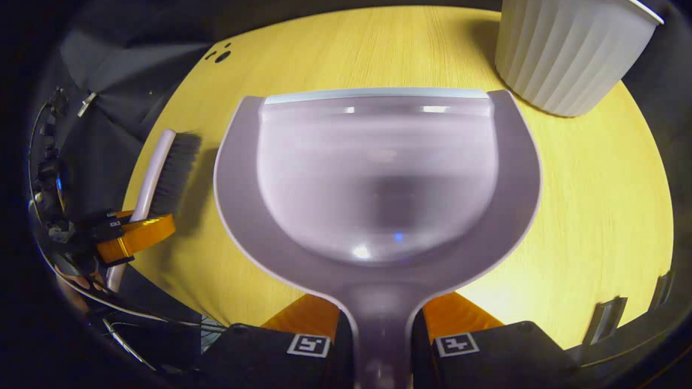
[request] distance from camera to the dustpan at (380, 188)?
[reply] Around 15.9 cm.
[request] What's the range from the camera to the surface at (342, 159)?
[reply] 16.5 cm.
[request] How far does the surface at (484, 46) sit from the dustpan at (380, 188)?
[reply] About 36.6 cm, straight-line.
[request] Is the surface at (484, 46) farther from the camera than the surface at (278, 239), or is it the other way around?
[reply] It would be the surface at (484, 46).
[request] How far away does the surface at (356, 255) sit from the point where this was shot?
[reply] Somewhere near 15.1 cm.
